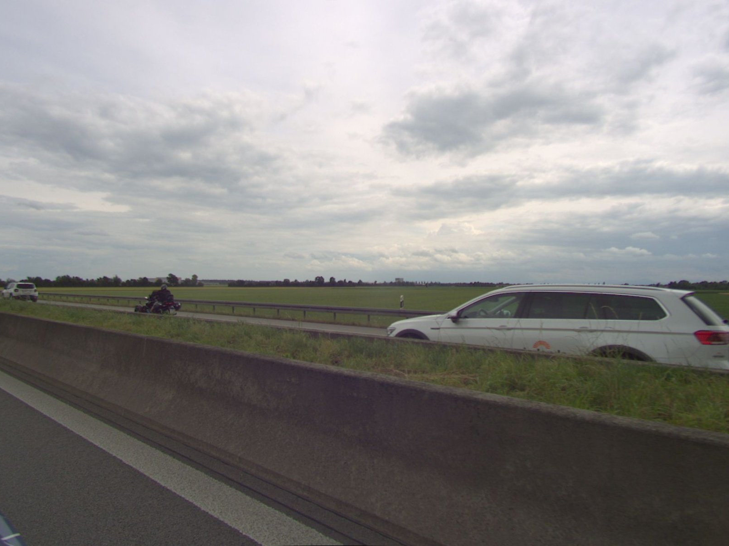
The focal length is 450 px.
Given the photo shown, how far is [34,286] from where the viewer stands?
33655 mm

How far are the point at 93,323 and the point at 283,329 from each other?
33.0ft

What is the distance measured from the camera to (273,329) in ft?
57.1

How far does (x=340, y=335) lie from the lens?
1526 cm

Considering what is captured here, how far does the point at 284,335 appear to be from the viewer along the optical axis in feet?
48.9

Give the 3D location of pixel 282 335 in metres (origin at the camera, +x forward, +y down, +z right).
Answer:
(14.83, 1.97, -2.72)

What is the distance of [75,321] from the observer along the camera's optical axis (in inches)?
308

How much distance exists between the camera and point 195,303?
755 inches

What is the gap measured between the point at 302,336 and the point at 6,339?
7.95 meters

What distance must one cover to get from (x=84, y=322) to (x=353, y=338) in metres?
7.95

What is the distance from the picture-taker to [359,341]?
13.7 metres

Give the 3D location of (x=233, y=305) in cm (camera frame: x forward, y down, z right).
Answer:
(2558, 179, -753)

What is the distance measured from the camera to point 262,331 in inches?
634

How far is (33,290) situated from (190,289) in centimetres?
2306

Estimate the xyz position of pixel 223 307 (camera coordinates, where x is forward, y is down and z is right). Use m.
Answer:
(26.00, 1.92, -8.27)

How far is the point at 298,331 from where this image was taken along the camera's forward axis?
660 inches
